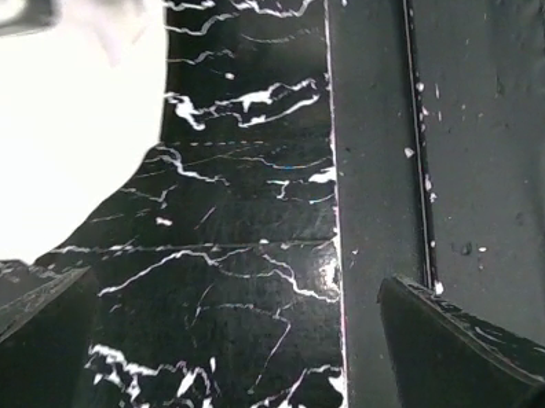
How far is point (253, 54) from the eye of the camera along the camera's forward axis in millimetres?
293

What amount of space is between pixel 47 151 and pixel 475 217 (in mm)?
230

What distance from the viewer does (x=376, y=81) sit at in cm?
29.5

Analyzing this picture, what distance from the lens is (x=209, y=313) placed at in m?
0.266

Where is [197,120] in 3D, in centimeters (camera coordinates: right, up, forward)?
(-4.1, 4.5, 29.0)

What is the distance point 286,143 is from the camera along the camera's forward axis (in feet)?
0.916

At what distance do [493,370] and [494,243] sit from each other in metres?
0.175

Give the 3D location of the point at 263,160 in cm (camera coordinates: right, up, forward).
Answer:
(-0.5, 2.3, 27.9)

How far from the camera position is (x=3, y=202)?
298mm

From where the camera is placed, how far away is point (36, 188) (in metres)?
0.296

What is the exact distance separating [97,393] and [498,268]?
205 millimetres

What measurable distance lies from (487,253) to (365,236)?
0.057 meters

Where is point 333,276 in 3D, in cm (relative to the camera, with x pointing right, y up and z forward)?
(2.9, -3.5, 26.0)

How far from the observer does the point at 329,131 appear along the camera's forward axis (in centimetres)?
27.7

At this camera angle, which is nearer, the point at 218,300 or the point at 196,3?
the point at 218,300

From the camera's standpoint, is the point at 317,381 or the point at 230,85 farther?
the point at 230,85

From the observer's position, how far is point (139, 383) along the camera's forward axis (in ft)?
0.866

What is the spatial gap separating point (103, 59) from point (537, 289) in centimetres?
25.6

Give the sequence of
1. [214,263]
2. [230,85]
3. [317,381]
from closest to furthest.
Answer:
1. [317,381]
2. [214,263]
3. [230,85]

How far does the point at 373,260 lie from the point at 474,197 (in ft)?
0.181

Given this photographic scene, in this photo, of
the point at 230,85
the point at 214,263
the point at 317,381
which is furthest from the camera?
the point at 230,85

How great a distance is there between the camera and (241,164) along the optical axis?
28.1 cm
